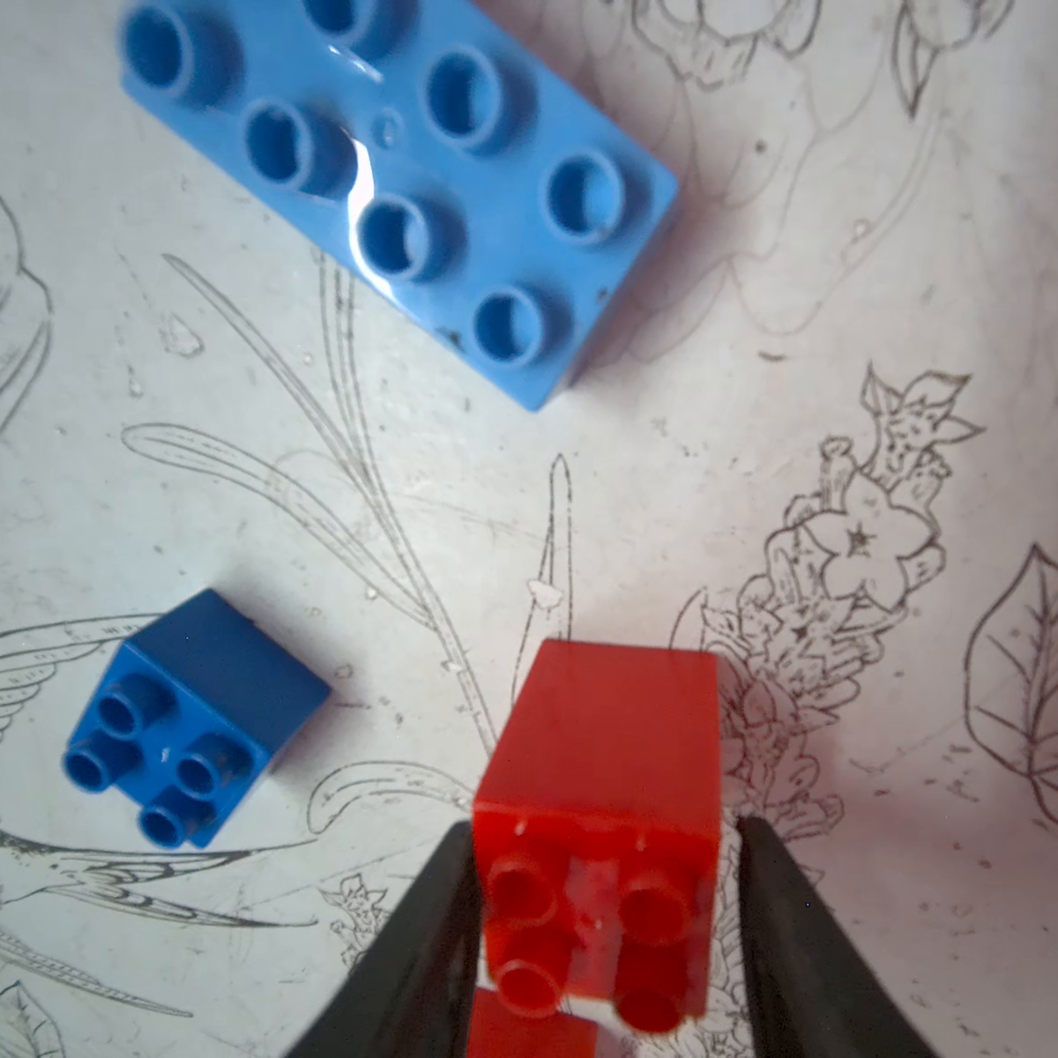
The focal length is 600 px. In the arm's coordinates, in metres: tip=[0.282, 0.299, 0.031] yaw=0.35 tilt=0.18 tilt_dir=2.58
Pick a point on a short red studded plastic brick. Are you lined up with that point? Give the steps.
Short red studded plastic brick: at (599, 807)
Where the gripper would land: (610, 858)
Gap right in the picture ≈ 0.000 m
Gap up in the picture ≈ 0.019 m
Picture right, in the arm's axes = (cos(yaw), sin(yaw)) = (cos(0.35), sin(0.35)) = (0.939, 0.343)
Picture up, in the arm's axes = (-sin(yaw), cos(yaw)) = (-0.343, 0.939)
Move = gap right · picture right + gap up · picture up = 0.000 · (0.939, 0.343) + 0.019 · (-0.343, 0.939) = (-0.007, 0.018) m
Target = tip + move = (0.282, 0.299) + (-0.007, 0.018) = (0.275, 0.317) m
Length of the move = √((-0.007)² + 0.018²) = 0.019 m
Lined up (within 0.02 m)? 0.019 < 0.02, so yes
